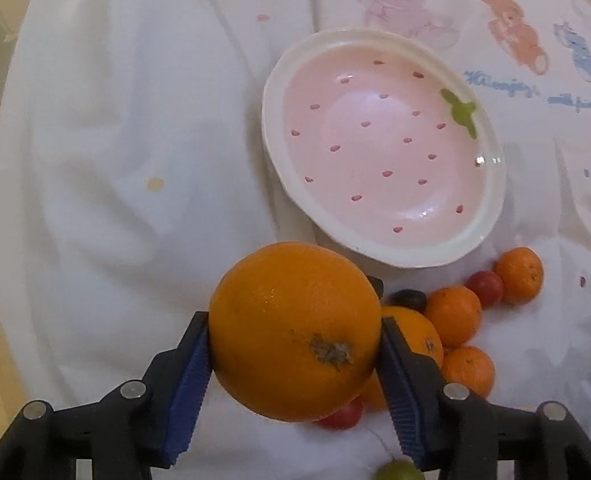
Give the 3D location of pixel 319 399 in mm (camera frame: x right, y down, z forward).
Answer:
(7, 47, 96)

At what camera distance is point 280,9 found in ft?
0.854

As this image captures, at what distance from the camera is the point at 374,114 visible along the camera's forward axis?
264 millimetres

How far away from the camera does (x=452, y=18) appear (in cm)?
30.4

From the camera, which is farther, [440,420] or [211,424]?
[211,424]

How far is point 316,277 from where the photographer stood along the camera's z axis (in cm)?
10.3

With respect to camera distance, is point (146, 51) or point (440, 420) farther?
point (146, 51)

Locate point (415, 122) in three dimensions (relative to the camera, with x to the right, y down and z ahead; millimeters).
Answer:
(100, -98, 271)

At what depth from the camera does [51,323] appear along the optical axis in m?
0.171

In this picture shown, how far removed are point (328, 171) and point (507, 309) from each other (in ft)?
0.584

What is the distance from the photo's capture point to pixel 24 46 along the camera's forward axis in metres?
0.204

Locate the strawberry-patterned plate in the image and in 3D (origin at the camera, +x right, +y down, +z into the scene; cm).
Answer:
[490, 187], at (15.5, -4.1, 24.6)

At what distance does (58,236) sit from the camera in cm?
17.6

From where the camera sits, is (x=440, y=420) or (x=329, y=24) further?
(x=329, y=24)

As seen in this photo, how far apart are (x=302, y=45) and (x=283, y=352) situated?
23.0 cm

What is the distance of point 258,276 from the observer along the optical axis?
103mm

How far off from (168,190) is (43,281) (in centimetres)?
10.2

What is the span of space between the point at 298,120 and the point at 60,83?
0.184 metres
